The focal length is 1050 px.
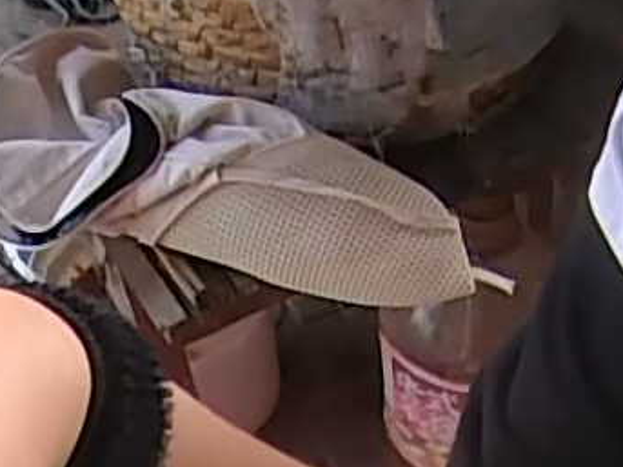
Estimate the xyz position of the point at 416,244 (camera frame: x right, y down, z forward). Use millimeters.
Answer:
(57, 6, 568)

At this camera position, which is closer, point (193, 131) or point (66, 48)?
point (193, 131)

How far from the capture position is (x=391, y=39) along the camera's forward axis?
58.9 centimetres

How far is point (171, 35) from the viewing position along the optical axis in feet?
2.13

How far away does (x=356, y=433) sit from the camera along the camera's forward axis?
1084 millimetres

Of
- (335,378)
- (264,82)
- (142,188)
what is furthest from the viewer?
(335,378)

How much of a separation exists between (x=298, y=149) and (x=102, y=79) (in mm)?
187

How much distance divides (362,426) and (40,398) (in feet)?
3.16

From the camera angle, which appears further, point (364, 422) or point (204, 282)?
point (364, 422)

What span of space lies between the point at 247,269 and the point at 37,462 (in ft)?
1.47

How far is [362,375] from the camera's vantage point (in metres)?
1.11

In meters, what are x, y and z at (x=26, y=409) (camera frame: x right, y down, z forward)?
(-0.038, 0.024, 0.143)

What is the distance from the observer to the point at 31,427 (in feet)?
0.47

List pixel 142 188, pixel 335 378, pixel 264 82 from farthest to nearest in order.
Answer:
pixel 335 378 > pixel 264 82 > pixel 142 188

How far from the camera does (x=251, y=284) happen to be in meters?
0.59

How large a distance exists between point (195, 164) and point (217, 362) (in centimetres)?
44.1

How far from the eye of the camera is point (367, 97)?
24.40 inches

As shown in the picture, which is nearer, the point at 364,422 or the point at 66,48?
the point at 66,48

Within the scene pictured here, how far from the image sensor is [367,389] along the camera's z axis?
110.1 centimetres

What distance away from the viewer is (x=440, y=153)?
0.65m

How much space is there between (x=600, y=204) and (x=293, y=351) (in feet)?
2.54

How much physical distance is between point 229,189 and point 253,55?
0.10 m

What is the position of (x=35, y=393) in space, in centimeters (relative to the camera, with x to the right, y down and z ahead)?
(-3.7, 2.1, 14.3)
